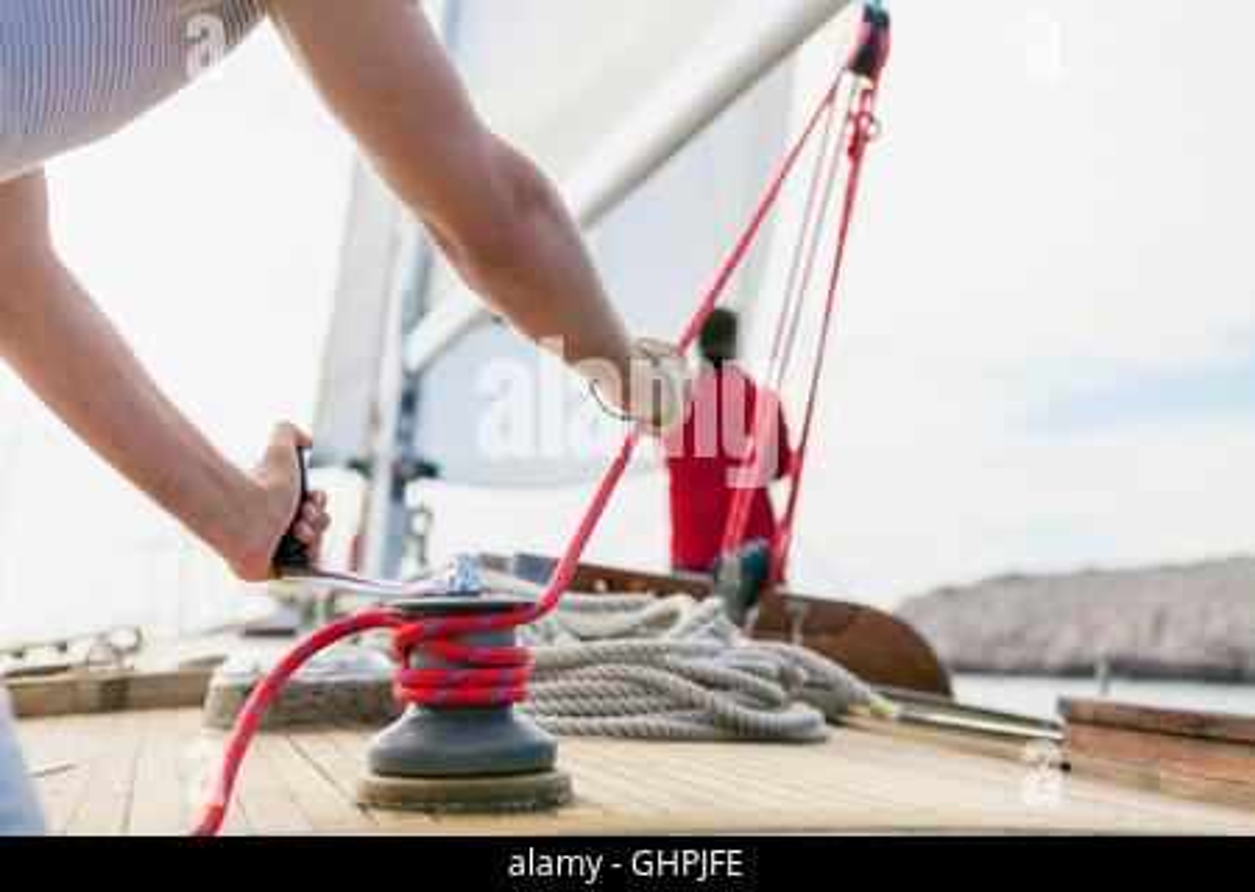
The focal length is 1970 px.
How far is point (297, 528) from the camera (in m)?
2.996
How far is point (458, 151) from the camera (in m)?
2.237
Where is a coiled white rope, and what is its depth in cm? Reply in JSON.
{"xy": [673, 673], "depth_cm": 375.1}
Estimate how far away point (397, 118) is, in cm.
220.3
